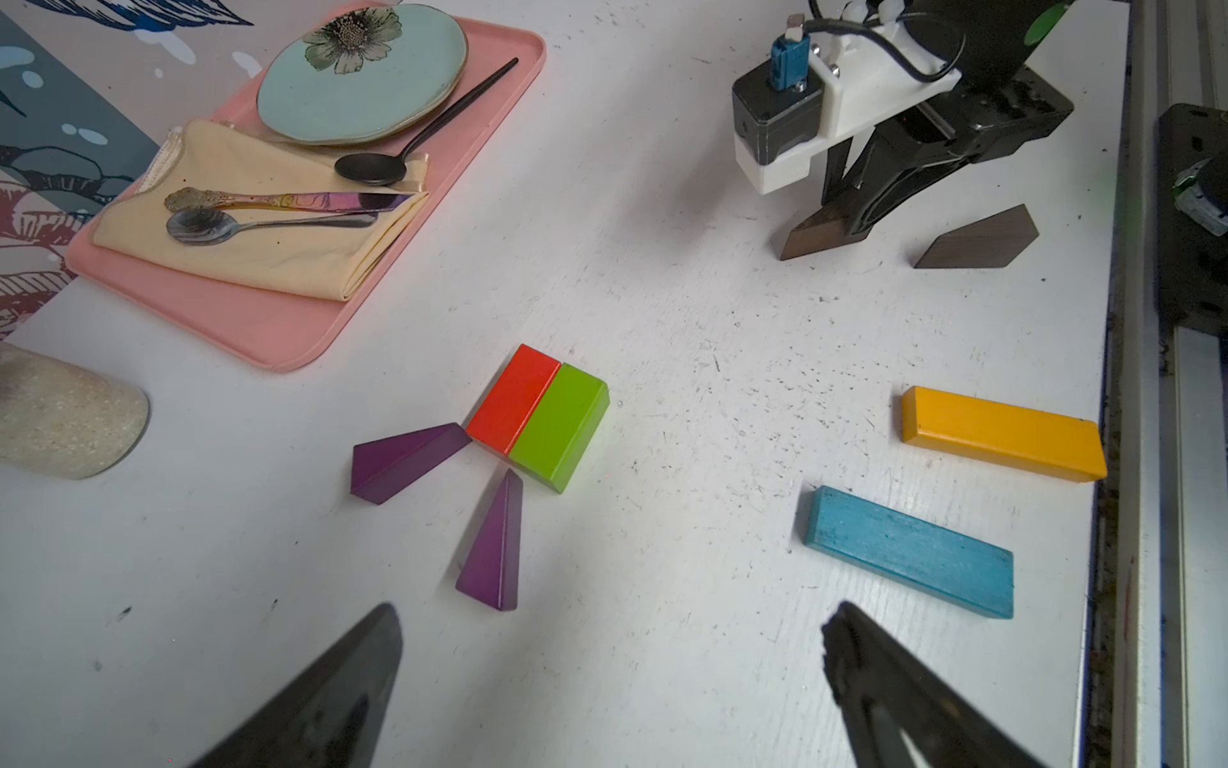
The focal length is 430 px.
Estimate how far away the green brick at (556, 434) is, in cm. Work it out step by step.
Real size ≈ 6.1 cm
Edges: (534, 475), (589, 374)
Size in pixels = sqrt((589 - 534)^2 + (475 - 374)^2) = 115 px
Distance = focal length * real size / size in pixels = 430 * 6.1 / 115 = 22.8 cm
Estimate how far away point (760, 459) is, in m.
0.25
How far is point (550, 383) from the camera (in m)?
0.25
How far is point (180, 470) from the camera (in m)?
0.28
